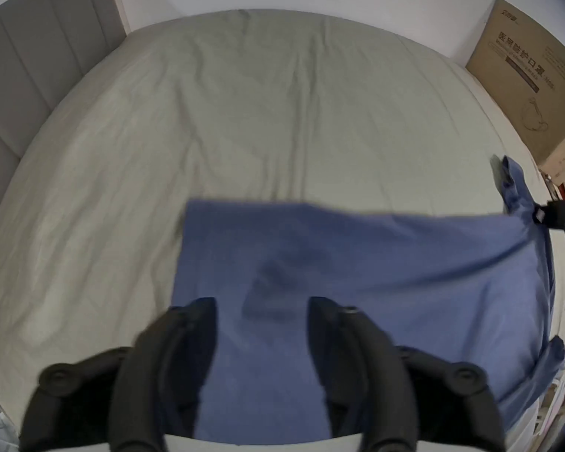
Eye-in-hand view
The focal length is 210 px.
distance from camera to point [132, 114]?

Somewhere near 21.3 centimeters.

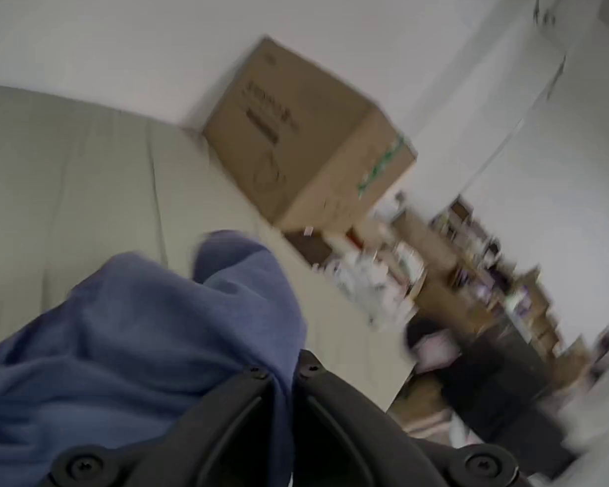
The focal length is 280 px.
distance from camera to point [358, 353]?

Somewhere near 66.5 centimeters.

